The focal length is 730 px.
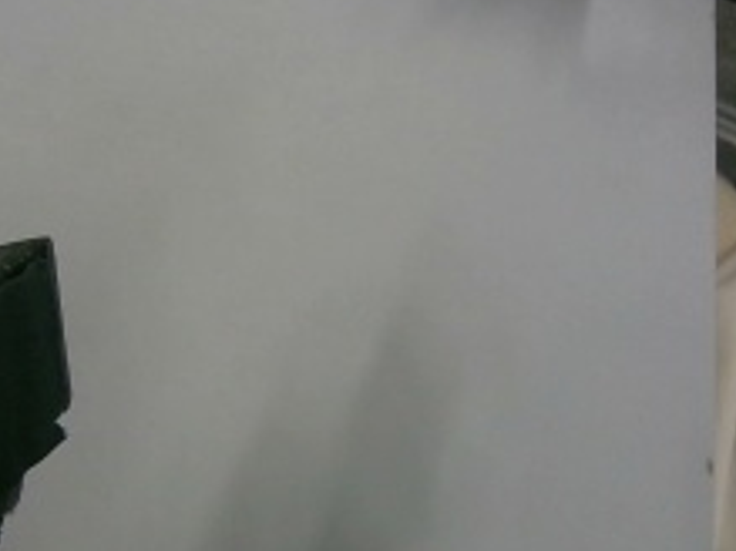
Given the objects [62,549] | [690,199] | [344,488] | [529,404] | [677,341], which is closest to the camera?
[62,549]

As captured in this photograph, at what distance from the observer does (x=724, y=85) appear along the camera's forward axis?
1140mm

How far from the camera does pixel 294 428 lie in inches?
6.59

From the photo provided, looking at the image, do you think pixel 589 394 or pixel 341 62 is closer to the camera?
pixel 589 394

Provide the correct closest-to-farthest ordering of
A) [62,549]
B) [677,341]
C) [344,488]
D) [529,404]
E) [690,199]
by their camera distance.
[62,549], [344,488], [529,404], [677,341], [690,199]

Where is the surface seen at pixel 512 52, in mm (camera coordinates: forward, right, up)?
(258, 52, 80)

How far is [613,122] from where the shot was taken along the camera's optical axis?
25.5 cm

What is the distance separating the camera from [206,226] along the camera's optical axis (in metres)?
0.187

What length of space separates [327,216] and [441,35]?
0.094 meters

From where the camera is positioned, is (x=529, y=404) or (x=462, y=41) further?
(x=462, y=41)

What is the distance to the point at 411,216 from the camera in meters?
0.208

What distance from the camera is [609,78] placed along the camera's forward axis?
266 mm

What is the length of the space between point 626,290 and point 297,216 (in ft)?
0.329

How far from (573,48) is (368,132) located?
101mm

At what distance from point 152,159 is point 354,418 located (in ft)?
0.283

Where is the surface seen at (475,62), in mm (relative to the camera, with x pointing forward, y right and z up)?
(249, 37, 74)

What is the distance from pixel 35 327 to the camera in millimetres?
79

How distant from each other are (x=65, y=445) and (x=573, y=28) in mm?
228

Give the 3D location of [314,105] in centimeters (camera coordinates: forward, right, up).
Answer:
(21.8, -1.6, 5.1)

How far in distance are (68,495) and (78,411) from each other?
0.017m

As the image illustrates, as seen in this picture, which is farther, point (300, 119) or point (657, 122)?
point (657, 122)

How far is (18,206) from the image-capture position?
175mm

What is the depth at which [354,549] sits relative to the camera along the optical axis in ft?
0.519
